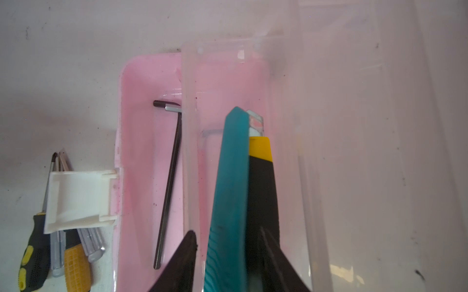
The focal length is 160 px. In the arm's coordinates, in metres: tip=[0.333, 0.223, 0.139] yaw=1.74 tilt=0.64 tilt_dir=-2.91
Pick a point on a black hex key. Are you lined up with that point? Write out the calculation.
Black hex key: pixel (169, 182)
Going straight down, the gripper lands at: (223, 236)
Offset right in the image ≈ -0.076 m
Offset up in the image ≈ 0.025 m
Image right, in the arm's axes = (cos(yaw), sin(yaw)) = (cos(1.74), sin(1.74)) = (-0.168, 0.986)
Image up, in the arm's axes = (-sin(yaw), cos(yaw)) = (-0.986, -0.168)
Move = offset right × image right + offset up × image up = -0.076 × (-0.168, 0.986) + 0.025 × (-0.986, -0.168) = (-0.012, -0.079) m
Goal = tip + move = (0.333, 0.223) + (-0.012, -0.079) = (0.321, 0.144) m
Length of the move = √((-0.012)² + (-0.079)²) = 0.080 m
Lined up (within 0.02 m)? 0.080 ≥ 0.02, so no
